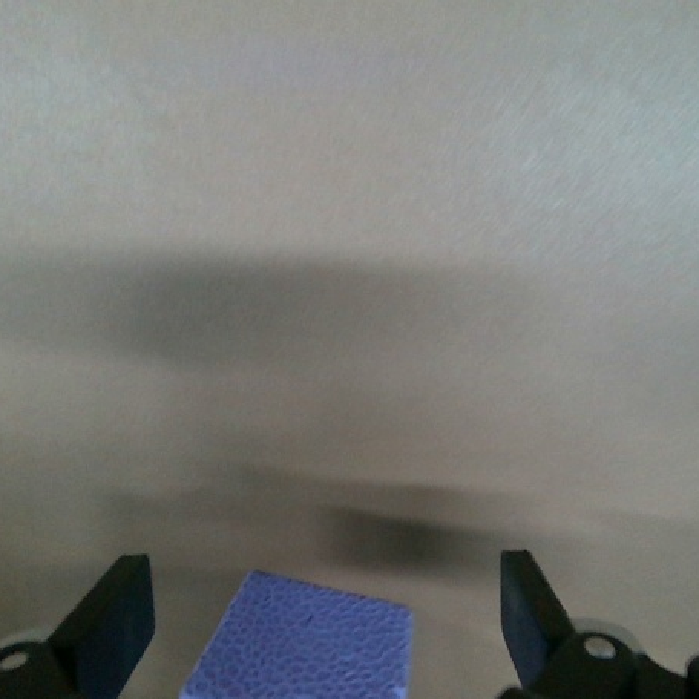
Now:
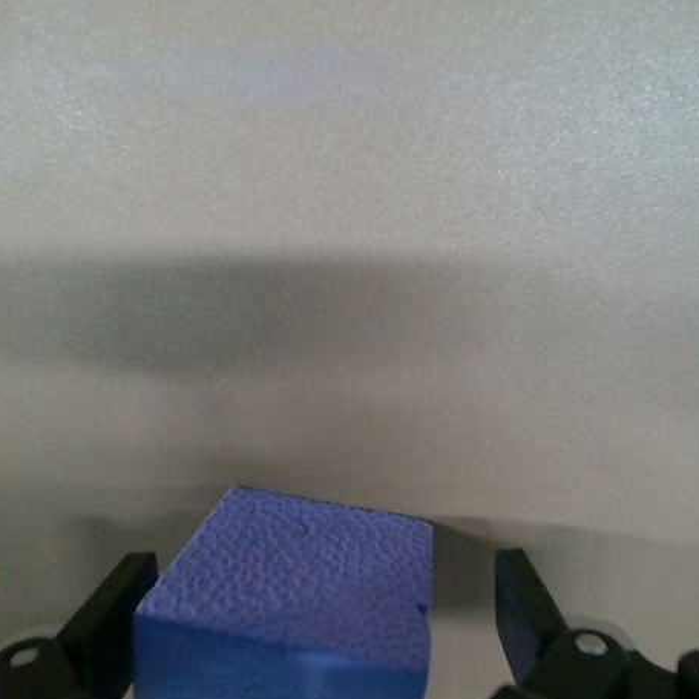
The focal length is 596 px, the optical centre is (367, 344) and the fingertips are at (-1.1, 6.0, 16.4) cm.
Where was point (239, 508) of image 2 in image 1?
[256, 594]
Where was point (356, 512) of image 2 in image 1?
[351, 599]
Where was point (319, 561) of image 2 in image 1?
[321, 648]
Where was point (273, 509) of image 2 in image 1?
[284, 596]
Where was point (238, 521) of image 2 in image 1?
[256, 608]
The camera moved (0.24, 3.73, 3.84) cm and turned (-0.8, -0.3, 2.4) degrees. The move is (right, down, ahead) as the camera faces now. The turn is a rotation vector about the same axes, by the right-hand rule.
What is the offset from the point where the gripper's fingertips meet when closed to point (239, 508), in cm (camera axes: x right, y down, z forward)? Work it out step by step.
Match in image 1: (256, 594)
Lens distortion: small
With the camera's turn undone = (256, 594) rotated by (0.8, 0.3, -2.4) degrees = (270, 588)
Disparity in y = 588 - 508 = 80 px
Pixels from centre = 588 - 344 = 244 px
Depth = (focal length * move down - pixels from centre * move ahead) / disparity = (596 * 3.73 - 244 * 3.84) / 80 = (2223.08 - 936.96) / 80 = 1286.12 / 80 = 16.1 cm
Right of the camera = (x - centre x) * depth / focal length = (239 - 367) * 16.1 / 596 = -3.5 cm
Down from the camera = (y - centre y) * depth / focal length = (508 - 344) * 16.1 / 596 = 4.4 cm
From the fingertips = (right, down, depth) - fingertips = (-3.5, 4.4, 16.1) - (-1.1, 6.0, 16.4) = (-2.4, -1.6, -0.3) cm
Is that point where the fingertips would close? maybe
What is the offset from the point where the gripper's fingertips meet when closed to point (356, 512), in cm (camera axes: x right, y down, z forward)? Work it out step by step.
Match in image 1: (351, 599)
Lens distortion: small
With the camera's turn undone = (351, 599) rotated by (0.8, 0.3, -2.4) degrees = (365, 590)
Disparity in y = 590 - 512 = 78 px
Pixels from centre = 590 - 344 = 246 px
Depth = (focal length * move down - pixels from centre * move ahead) / disparity = (596 * 3.73 - 246 * 3.84) / 78 = (2223.08 - 944.64) / 78 = 1278.44 / 78 = 16.4 cm
Right of the camera = (x - centre x) * depth / focal length = (356 - 367) * 16.4 / 596 = -0.3 cm
Down from the camera = (y - centre y) * depth / focal length = (512 - 344) * 16.4 / 596 = 4.6 cm
From the fingertips = (right, down, depth) - fingertips = (-0.3, 4.6, 16.4) - (-1.1, 6.0, 16.4) = (0.8, -1.4, 0.0) cm
Is that point where the fingertips would close? maybe
